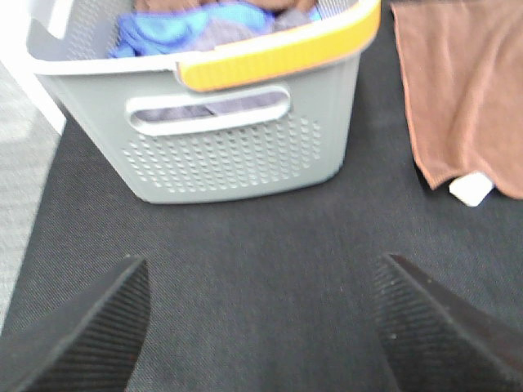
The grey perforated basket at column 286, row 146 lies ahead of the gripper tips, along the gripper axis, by 241 millimeters.
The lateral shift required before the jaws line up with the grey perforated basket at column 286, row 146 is 27 millimeters to the right.
